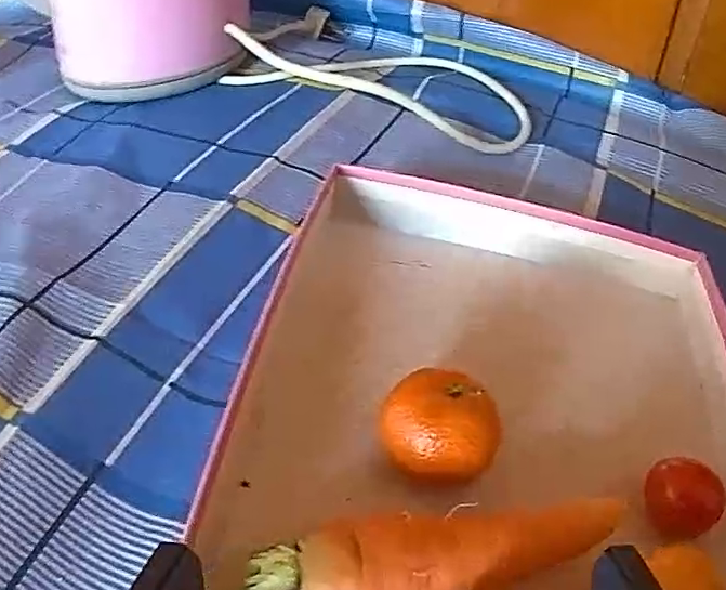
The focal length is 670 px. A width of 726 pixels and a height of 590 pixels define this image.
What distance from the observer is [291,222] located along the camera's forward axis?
323 millimetres

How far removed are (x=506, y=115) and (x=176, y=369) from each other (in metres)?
0.291

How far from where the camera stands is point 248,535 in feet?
0.637

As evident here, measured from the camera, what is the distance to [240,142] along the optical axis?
0.378 meters

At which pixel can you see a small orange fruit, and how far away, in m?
[691,577], 0.167 m

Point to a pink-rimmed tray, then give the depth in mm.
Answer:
(280, 313), 242 mm

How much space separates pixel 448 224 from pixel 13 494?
8.74 inches

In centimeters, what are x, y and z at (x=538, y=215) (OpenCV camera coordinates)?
(8.2, -3.8, 30.5)

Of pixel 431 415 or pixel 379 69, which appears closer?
pixel 431 415

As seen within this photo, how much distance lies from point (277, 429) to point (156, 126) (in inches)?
9.67

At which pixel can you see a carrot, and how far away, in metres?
[452, 552], 0.170 metres

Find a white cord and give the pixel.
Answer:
(407, 102)

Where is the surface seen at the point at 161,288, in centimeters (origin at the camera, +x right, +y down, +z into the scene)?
(-8.7, -0.4, 28.1)

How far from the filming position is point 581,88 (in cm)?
50.3

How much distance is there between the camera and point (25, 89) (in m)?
0.441

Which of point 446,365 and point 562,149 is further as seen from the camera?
point 562,149

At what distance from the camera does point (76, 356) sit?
0.247m

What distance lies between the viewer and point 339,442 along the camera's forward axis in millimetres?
226

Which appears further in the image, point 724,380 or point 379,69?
point 379,69

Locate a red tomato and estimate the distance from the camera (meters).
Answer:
(683, 494), 0.200 meters

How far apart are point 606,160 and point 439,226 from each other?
167mm

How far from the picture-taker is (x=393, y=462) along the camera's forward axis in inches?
8.74
